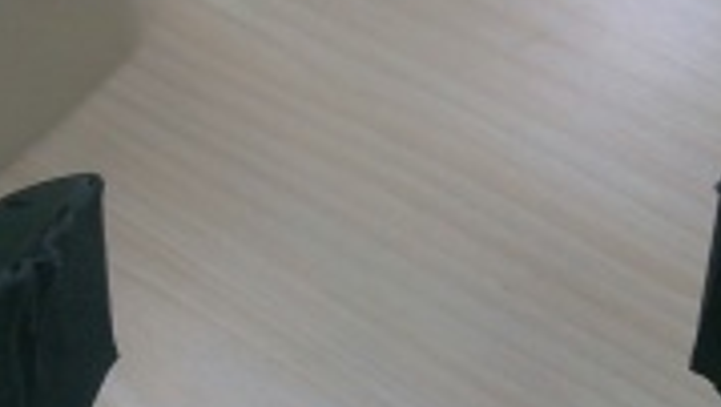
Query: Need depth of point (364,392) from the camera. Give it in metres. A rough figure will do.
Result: Close to 0.23 metres.
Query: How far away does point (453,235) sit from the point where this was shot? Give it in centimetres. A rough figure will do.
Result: Maybe 25 centimetres.
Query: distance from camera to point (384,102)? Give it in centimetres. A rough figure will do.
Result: About 28 centimetres from the camera.
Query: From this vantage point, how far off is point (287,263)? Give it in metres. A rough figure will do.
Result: I'd say 0.24 metres.
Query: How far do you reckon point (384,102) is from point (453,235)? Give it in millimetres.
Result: About 53 millimetres, straight-line.
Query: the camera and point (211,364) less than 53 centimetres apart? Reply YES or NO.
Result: YES
